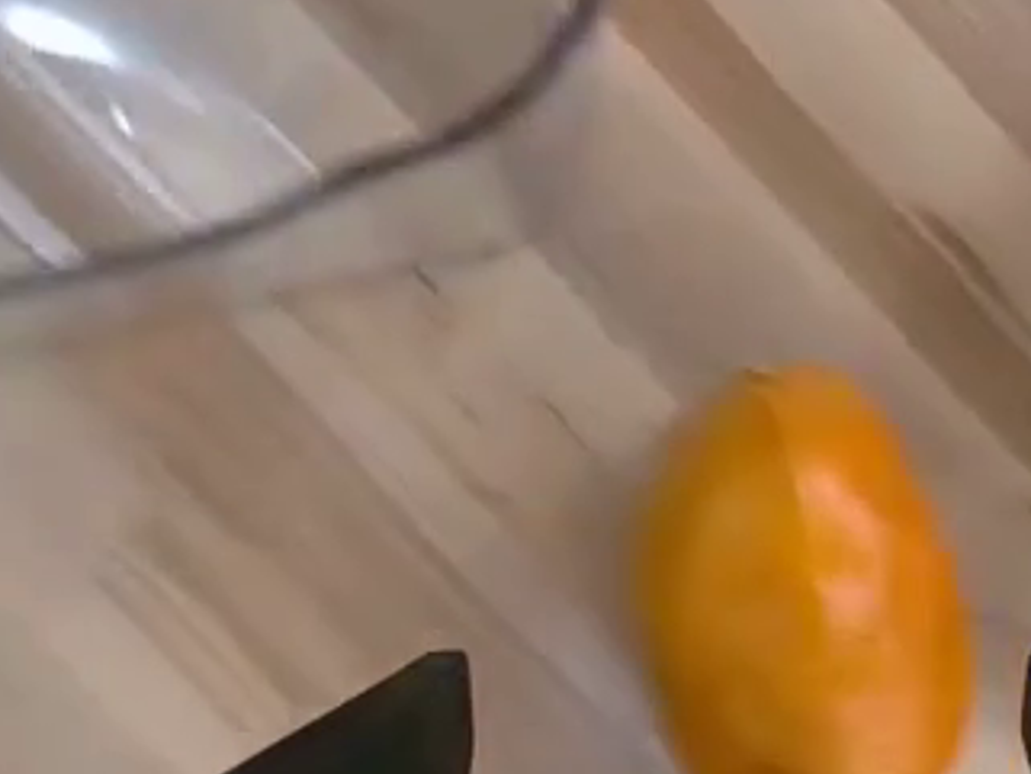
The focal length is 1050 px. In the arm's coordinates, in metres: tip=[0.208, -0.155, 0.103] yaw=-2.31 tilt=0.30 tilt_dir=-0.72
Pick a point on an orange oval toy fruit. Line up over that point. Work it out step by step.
Orange oval toy fruit: at (807, 615)
Where the gripper would land: (734, 611)
Gap right in the image ≈ 0.011 m
Gap up in the image ≈ -0.001 m
Image right, in the arm's axes = (cos(yaw), sin(yaw)) = (cos(-2.31), sin(-2.31)) = (-0.674, -0.739)
Image up, in the arm's axes = (-sin(yaw), cos(yaw)) = (0.739, -0.674)
Move = gap right × image right + gap up × image up = 0.011 × (-0.674, -0.739) + (-0.001) × (0.739, -0.674) = (-0.008, -0.007) m
New position = tip + move = (0.208, -0.155) + (-0.008, -0.007) = (0.200, -0.162) m
Distance to move = √((-0.008)² + (-0.007)²) = 0.011 m
Lined up already (within 0.02 m)? 0.011 < 0.02, so yes
